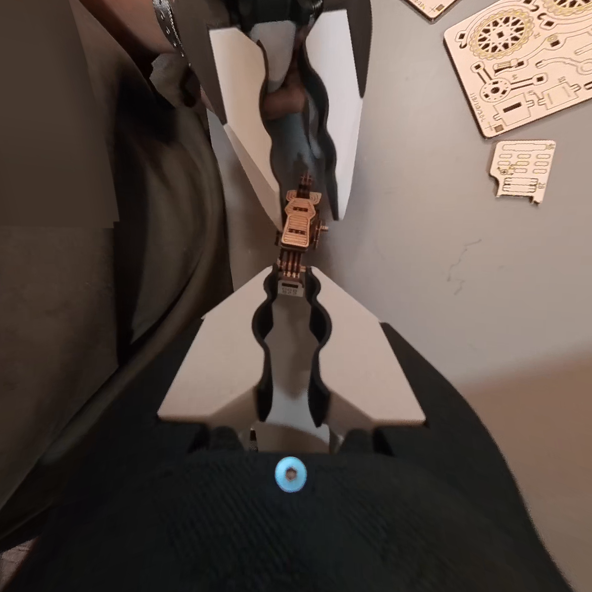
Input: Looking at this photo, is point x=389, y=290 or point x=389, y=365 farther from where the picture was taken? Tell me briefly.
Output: Point x=389, y=290 is farther.
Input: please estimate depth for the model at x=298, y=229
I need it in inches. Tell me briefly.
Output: Its depth is about 5.9 inches.
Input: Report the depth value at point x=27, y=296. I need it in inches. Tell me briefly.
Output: 5.2 inches or so.
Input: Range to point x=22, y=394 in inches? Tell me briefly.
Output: Its depth is about 5.2 inches.
